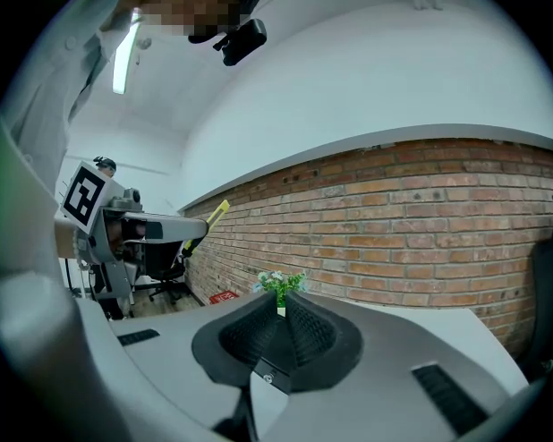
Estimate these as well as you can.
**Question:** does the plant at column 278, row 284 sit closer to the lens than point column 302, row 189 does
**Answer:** Yep.

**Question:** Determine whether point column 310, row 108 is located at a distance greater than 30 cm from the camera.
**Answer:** Yep.

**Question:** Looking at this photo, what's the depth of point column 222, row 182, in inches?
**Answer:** 43.0 in or so.

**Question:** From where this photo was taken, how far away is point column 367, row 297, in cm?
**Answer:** Close to 48.1 cm.

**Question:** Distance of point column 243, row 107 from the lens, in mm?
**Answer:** Close to 1007 mm.

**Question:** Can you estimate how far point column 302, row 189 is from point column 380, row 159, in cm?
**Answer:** Estimated: 43.4 cm.

